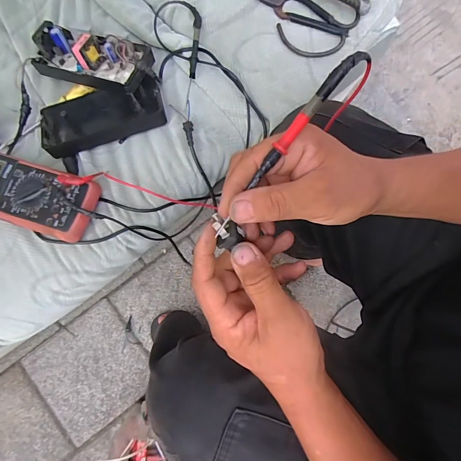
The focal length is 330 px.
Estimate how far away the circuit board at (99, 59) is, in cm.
47.4
